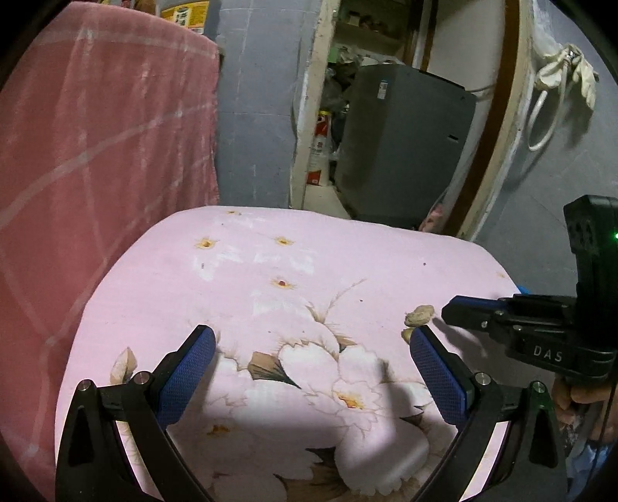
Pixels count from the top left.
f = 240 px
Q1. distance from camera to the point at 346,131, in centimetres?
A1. 124.5 centimetres.

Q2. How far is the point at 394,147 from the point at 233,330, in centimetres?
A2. 104.0 centimetres.

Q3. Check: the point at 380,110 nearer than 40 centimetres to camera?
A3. No.

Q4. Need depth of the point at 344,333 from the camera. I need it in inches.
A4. 6.2 inches.

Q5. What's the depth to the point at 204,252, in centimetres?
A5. 17.8 centimetres.

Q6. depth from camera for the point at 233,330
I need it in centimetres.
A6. 13.8 centimetres.

